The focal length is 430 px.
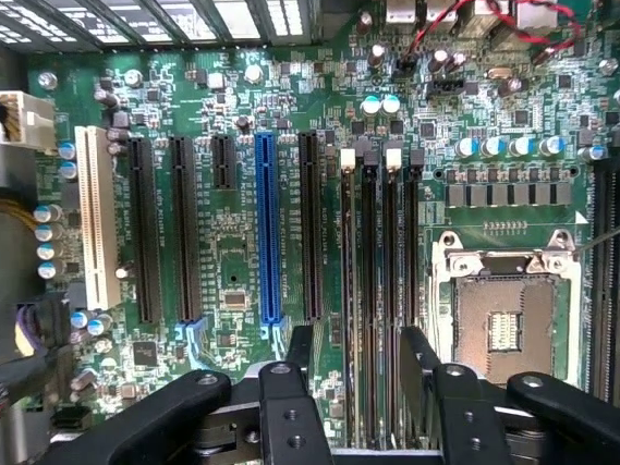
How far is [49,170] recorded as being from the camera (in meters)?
0.21

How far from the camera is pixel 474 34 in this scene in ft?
0.65

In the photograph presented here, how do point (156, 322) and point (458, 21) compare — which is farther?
point (156, 322)

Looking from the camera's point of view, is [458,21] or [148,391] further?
[148,391]

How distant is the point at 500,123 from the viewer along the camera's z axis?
8.08 inches

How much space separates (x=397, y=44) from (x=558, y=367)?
7.10 inches

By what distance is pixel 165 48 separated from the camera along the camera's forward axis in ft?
0.68

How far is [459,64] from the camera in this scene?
7.64 inches

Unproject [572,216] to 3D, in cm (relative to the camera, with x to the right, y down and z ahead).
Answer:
(13.0, -0.8, 20.7)

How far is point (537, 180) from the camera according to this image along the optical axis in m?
0.21

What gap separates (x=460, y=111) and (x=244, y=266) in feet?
0.43

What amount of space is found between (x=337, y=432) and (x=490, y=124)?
17.3 centimetres

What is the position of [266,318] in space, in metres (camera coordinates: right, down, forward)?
(-0.021, 0.042, 0.208)

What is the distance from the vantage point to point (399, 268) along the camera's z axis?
21.0cm

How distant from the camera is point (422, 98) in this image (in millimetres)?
206

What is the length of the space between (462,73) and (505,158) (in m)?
0.05

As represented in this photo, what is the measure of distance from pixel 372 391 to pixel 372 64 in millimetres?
161

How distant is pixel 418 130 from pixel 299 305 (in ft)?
0.34

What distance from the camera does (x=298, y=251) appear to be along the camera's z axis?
0.21m

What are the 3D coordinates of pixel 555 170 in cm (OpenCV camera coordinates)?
(12.0, -3.0, 20.5)
